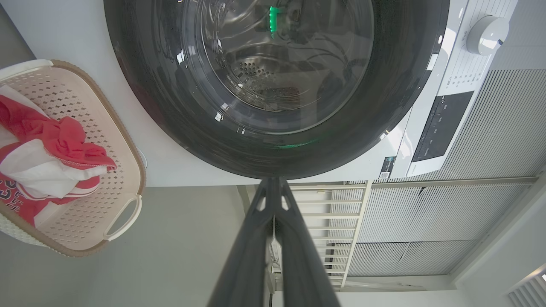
**Depth to the spot at pixel 188,65, please.
1) 25.4 centimeters 2) 37.4 centimeters**
2

**Pick the nearer of the spot at pixel 388,206 and the spot at pixel 198,250.
1) the spot at pixel 198,250 2) the spot at pixel 388,206**
1

**Give the 3D distance separating the spot at pixel 388,206 and the spot at pixel 370,210.
1) 4.3 centimeters 2) 8.2 centimeters 3) 15.7 centimeters**
3

**Please report the distance between the lens and the spot at pixel 203,247.
1) 53.2 centimeters 2) 104.2 centimeters**
2

**I want to know how far the spot at pixel 188,65 is from the spot at pixel 203,247.
1) 95.3 centimeters 2) 10.8 centimeters 3) 46.1 centimeters 4) 22.3 centimeters**
1

**Is the distance from the camera to the spot at pixel 370,210 smaller than the distance from the camera to the spot at pixel 364,264?
1) Yes 2) No**
1

**Quick one: depth of the spot at pixel 234,66?
1) 22.0 centimeters 2) 39.2 centimeters 3) 124.8 centimeters 4) 70.0 centimeters**
2

**The spot at pixel 364,264 and the spot at pixel 234,66: distance?
1) 129.5 centimeters 2) 274.1 centimeters**
2

